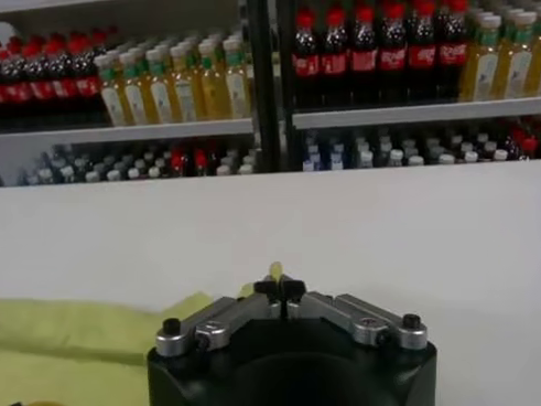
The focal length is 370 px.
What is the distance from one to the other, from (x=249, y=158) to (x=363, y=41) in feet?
1.514

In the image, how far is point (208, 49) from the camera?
3.141ft

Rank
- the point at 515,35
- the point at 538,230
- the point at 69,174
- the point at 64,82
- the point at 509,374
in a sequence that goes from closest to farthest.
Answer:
the point at 509,374, the point at 538,230, the point at 515,35, the point at 64,82, the point at 69,174

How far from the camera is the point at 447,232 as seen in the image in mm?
367

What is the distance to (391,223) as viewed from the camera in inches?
15.37

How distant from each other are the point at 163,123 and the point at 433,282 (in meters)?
0.912

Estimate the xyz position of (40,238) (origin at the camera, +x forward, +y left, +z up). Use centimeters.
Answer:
(43.6, 27.7, -4.3)

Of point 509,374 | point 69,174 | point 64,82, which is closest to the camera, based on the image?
point 509,374

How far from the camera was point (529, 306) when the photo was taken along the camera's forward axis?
279 millimetres

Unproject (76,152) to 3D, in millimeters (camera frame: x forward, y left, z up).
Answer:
(1334, 710, 183)

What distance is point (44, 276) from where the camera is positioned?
371 mm

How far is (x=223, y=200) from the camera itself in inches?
18.49

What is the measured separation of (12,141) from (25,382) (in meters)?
1.064

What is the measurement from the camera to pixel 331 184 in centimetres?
47.5

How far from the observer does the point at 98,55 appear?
100.9 cm

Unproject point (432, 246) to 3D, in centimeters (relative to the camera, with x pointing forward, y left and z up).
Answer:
(35.1, -15.6, -4.2)

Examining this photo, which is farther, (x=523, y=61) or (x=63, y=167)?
(x=63, y=167)

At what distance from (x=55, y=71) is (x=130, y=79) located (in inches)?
8.43

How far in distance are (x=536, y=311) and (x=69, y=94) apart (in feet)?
3.800

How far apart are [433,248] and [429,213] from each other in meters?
0.063

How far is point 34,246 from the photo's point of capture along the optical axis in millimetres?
422

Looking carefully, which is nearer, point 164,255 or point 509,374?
point 509,374

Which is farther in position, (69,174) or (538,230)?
(69,174)
